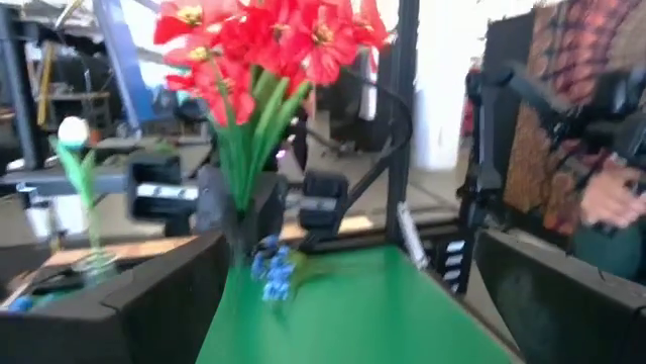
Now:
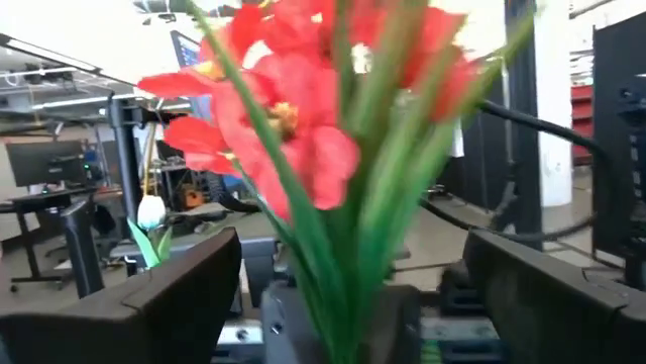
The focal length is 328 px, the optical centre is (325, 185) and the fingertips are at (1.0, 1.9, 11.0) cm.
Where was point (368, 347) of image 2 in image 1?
[254, 200]
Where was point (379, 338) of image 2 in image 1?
[260, 197]
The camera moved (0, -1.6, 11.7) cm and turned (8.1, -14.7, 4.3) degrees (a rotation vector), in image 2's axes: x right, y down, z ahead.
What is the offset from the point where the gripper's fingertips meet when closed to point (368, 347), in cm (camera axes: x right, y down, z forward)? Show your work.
In image 1: (254, 200)
Lens distortion: small
With the camera's turn undone = (254, 200) rotated by (-8.1, 14.7, -4.3) degrees = (342, 249)
Disparity in y = 249 − 347 = -98 px
Pixels from centre = 249 − 185 = 64 px
Depth = (focal length × move down − pixels from centre × move ahead) / disparity = (328 × (-1.6) − 64 × 11.7) / (-98) = (-524.8 − 748.8) / (-98) = -1273.6 / (-98) = 13.0 cm
Right of the camera = (x − centre x) × depth / focal length = (368 − 325) × 13.0 / 328 = 1.7 cm
Down from the camera = (y − centre y) × depth / focal length = (347 − 185) × 13.0 / 328 = 6.4 cm
From the fingertips = (right, down, depth) − fingertips = (1.7, 6.4, 13.0) − (1.0, 1.9, 11.0) = (0.7, 4.5, 2.0) cm
Between the fingers? no
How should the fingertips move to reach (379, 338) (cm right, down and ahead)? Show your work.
In image 1: (260, 197)
Lens distortion: small
With the camera's turn undone = (260, 197) rotated by (-8.1, 14.7, -4.3) degrees = (348, 245)
Disparity in y = 245 − 338 = -93 px
Pixels from centre = 245 − 185 = 60 px
Depth = (focal length × move down − pixels from centre × move ahead) / disparity = (328 × (-1.6) − 60 × 11.7) / (-93) = (-524.8 − 702) / (-93) = -1226.8 / (-93) = 13.2 cm
Right of the camera = (x − centre x) × depth / focal length = (379 − 325) × 13.2 / 328 = 2.2 cm
Down from the camera = (y − centre y) × depth / focal length = (338 − 185) × 13.2 / 328 = 6.2 cm
From the fingertips = (right, down, depth) − fingertips = (2.2, 6.2, 13.2) − (1.0, 1.9, 11.0) = (1.2, 4.3, 2.2) cm
Between the fingers? no
